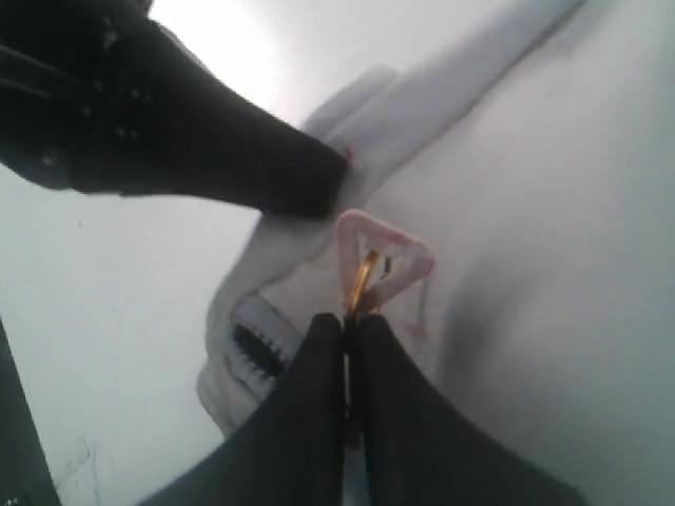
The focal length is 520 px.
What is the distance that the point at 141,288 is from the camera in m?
0.437

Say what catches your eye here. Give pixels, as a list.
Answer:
- gold zipper pull ring (362,276)

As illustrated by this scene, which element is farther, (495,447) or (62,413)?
(62,413)

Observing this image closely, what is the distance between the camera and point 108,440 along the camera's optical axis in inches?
14.96

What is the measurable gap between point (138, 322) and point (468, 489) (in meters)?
0.406

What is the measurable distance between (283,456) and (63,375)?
0.433 meters

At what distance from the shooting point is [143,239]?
0.464m

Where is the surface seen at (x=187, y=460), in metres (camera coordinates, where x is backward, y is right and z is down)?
(-0.344, -0.098, 0.151)

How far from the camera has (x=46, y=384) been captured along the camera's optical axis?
43.6cm

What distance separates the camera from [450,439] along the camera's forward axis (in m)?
0.070

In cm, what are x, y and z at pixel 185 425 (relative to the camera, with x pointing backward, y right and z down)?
(-35.6, -10.3, 13.3)

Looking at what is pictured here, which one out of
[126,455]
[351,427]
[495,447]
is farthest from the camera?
[126,455]

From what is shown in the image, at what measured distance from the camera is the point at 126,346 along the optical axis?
41.5 cm

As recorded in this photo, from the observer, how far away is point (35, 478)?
0.390m

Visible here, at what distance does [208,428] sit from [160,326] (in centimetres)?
9.8

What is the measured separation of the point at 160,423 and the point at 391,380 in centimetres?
32.7

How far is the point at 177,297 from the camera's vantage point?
0.414 meters

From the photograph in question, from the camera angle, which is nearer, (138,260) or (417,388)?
(417,388)
